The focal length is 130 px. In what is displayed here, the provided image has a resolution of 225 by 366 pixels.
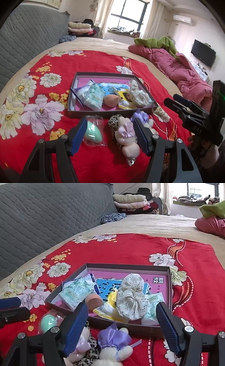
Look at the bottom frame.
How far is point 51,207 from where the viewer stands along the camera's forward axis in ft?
2.555

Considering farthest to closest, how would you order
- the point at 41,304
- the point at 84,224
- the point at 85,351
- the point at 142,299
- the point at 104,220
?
the point at 104,220 > the point at 84,224 > the point at 41,304 > the point at 142,299 > the point at 85,351

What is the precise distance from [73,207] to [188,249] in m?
1.003

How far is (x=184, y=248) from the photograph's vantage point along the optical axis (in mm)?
517

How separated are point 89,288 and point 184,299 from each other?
0.243 meters

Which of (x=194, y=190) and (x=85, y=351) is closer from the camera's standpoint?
(x=85, y=351)

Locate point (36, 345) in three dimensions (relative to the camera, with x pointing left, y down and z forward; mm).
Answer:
(53, 48, 63)

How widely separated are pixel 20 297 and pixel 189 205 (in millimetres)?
3091

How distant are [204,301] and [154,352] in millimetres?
190

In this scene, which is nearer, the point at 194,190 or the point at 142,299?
the point at 142,299

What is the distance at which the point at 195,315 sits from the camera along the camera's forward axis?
9.02 inches

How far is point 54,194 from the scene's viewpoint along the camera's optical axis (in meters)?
0.780

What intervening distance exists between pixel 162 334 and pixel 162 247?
43.7 cm

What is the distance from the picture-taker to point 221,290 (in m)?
0.256

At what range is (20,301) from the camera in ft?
0.608

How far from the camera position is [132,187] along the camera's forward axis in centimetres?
226.7

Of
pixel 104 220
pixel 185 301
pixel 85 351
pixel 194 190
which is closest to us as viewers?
pixel 85 351

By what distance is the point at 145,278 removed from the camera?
380 mm

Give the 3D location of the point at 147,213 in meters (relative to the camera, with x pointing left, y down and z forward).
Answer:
(-0.528, -0.961, 1.725)

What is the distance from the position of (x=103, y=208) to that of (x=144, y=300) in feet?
4.953

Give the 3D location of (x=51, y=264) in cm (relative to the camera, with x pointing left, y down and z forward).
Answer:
(29.3, -4.7, 54.2)

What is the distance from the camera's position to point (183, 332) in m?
0.069

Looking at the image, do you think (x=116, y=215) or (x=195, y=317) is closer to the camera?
(x=195, y=317)
